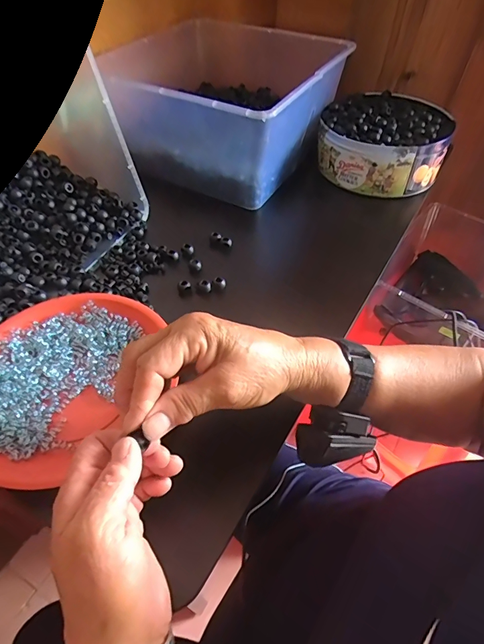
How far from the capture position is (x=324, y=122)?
1.868ft

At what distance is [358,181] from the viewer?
571mm

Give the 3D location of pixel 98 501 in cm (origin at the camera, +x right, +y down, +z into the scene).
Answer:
(-7.6, 9.5, 20.5)

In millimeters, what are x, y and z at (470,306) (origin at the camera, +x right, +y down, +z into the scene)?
(461, -32, 785)

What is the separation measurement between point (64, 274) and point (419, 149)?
488 mm

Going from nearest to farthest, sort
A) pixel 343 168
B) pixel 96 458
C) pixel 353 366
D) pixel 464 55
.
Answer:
pixel 96 458 < pixel 353 366 < pixel 343 168 < pixel 464 55

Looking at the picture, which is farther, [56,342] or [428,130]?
[428,130]

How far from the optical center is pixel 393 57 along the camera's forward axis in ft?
2.28

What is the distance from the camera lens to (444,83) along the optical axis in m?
0.77

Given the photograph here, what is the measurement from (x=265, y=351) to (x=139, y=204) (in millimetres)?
352

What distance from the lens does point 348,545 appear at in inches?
10.70

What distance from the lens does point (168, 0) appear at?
0.61 meters

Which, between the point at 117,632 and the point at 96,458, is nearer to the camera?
the point at 117,632

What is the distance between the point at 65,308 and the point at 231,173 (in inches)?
11.06

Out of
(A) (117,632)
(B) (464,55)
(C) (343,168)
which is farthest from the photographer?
(B) (464,55)

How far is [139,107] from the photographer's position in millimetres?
511

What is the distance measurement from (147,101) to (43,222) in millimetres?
203

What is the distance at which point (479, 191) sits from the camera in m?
1.08

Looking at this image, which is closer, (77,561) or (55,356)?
(77,561)

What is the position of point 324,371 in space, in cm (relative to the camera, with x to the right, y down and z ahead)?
(6.1, 3.7, 28.6)

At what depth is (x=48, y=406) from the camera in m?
0.35

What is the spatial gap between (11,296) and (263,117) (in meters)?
0.34

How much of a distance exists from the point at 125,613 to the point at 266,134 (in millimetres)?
459
